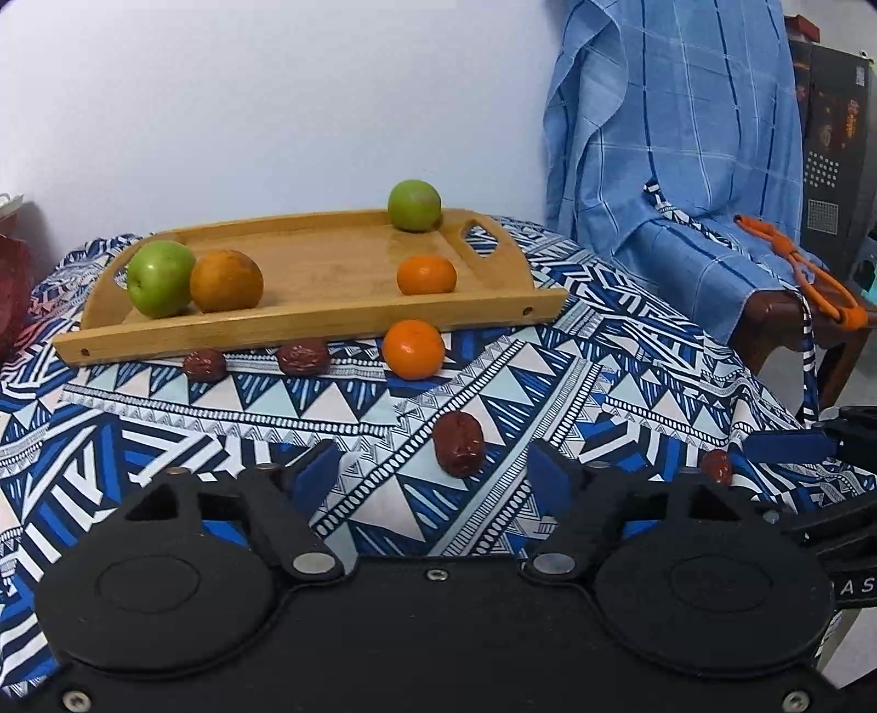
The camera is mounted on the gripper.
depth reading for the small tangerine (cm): 27.1
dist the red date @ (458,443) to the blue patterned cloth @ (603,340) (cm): 17.1
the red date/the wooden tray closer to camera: red date
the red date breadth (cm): 2.3
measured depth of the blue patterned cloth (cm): 29.2
